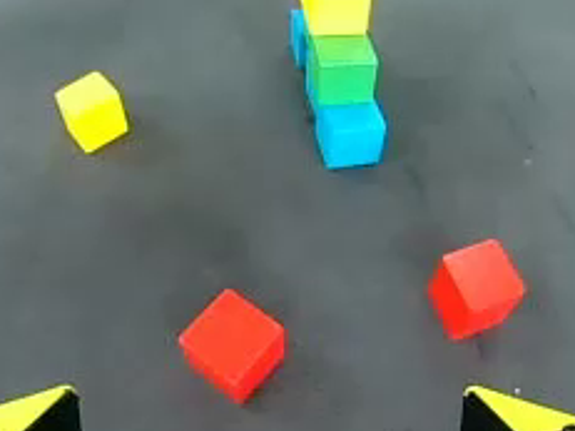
### On screen, relative to the green cube at x=342, y=61, is the small light-blue cube at x=354, y=130 up or down?
Down

### The red cube at x=232, y=342 doesn't move. Which way, right or left, does the small light-blue cube at x=354, y=130 need to travel in the image to reach it?
Left

### In the camera view, which way is the red cube at x=232, y=342 from the green cube at x=342, y=61: left or right?
Left

### In this photo, would you say the red cube at x=232, y=342 is down or up from the small light-blue cube at x=354, y=130?
Down

### Does the small light-blue cube at x=354, y=130 measure over 2 centimeters across? Yes or no?
Yes

